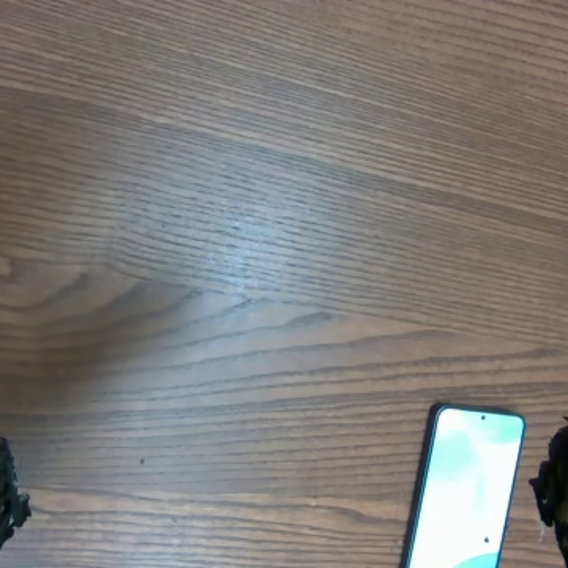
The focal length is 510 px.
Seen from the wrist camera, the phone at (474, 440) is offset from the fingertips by one hundred forty-four millimetres right.
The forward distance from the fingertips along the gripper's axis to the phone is two hundred millimetres.
